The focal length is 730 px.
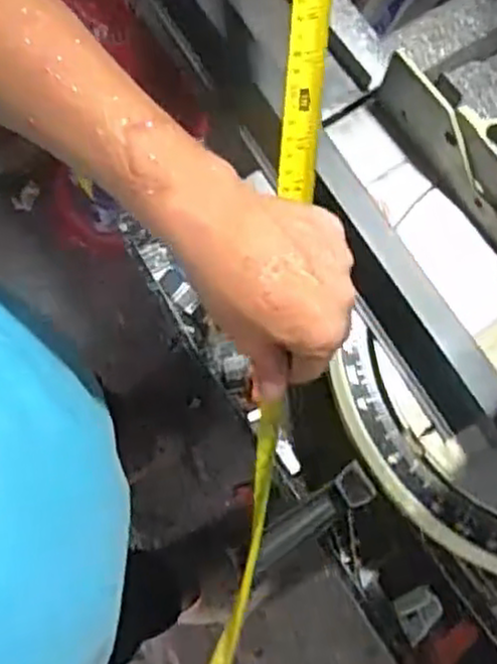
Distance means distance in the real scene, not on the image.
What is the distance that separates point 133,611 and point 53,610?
3.158 feet

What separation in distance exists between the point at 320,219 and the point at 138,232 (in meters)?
0.261

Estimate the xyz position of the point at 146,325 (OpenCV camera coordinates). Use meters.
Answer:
(-0.206, -0.023, 1.509)

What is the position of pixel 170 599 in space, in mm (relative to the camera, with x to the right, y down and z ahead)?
(-124, 419, 1280)

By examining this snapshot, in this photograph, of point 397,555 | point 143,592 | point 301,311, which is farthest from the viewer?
point 143,592

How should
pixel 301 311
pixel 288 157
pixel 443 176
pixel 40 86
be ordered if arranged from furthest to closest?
pixel 443 176, pixel 288 157, pixel 301 311, pixel 40 86

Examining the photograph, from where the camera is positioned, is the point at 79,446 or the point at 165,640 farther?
the point at 165,640

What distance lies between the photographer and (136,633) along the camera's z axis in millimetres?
1257

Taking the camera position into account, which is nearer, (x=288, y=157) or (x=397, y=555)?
(x=288, y=157)

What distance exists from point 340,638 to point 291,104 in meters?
1.115

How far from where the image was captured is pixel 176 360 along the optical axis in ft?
4.911

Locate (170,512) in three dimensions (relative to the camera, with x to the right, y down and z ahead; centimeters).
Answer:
(-13.4, 30.1, 134.6)

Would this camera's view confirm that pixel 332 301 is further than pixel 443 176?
No

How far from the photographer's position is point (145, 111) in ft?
1.176

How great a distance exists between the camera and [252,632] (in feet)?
4.384

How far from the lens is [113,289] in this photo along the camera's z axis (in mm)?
1508

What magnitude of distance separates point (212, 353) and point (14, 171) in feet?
3.249

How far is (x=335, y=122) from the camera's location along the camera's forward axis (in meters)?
0.565

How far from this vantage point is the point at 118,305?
4.952ft

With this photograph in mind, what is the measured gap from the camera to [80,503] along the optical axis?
16.48 inches

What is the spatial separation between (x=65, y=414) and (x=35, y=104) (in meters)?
0.182

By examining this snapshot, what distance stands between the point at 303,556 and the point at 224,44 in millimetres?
978

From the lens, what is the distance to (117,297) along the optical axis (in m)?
1.508
